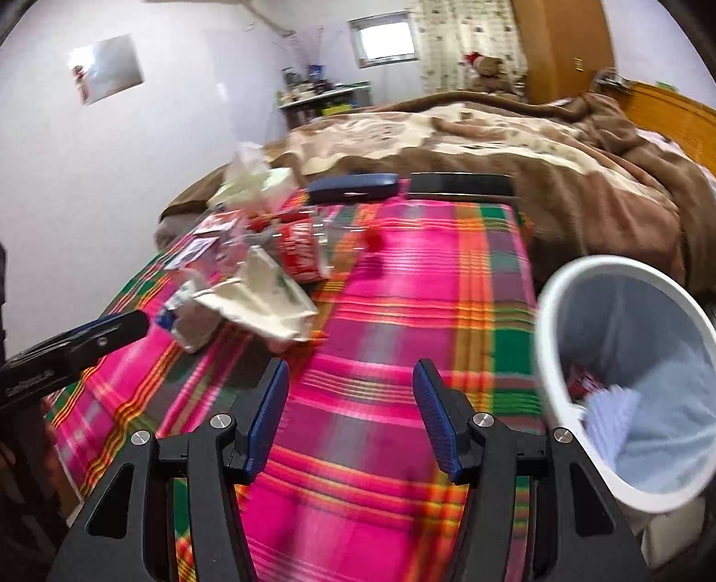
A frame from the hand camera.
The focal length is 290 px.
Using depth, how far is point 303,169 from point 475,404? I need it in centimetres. 75 centimetres
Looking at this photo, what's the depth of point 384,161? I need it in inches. 22 inches
